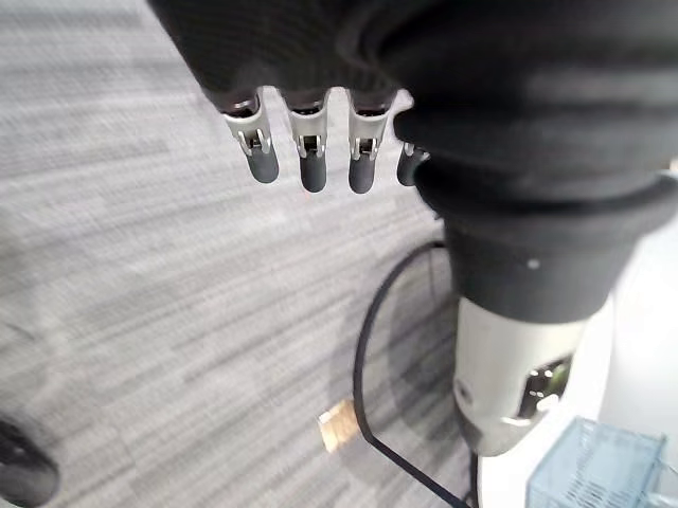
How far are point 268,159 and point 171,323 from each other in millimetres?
509

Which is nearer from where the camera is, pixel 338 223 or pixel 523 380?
pixel 523 380

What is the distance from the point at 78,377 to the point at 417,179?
649 mm

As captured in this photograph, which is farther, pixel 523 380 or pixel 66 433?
pixel 66 433

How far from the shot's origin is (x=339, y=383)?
0.775m

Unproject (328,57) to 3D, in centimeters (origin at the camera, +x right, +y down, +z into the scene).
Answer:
(-0.3, -3.8, 5.9)

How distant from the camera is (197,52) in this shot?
0.064 meters

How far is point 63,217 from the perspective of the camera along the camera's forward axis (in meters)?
0.470

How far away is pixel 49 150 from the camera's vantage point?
1.484 feet

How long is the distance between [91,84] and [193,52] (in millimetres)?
568

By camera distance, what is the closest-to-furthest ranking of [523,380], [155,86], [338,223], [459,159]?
[459,159] → [523,380] → [155,86] → [338,223]

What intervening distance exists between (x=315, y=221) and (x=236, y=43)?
62.5 cm

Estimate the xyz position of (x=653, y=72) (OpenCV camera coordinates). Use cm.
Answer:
(3.5, -2.2, 3.7)

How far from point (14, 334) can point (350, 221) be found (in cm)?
59.1

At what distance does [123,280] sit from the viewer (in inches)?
20.42

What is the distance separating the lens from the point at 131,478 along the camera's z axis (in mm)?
569

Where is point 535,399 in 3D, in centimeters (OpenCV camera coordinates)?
(4.7, 3.4, 8.0)

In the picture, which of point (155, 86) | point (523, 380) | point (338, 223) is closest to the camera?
point (523, 380)

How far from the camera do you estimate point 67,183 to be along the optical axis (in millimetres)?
467

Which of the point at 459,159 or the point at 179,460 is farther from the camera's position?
the point at 179,460

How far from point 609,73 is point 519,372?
0.065 m

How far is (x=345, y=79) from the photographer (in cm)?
6.5

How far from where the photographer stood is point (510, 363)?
7.8 centimetres
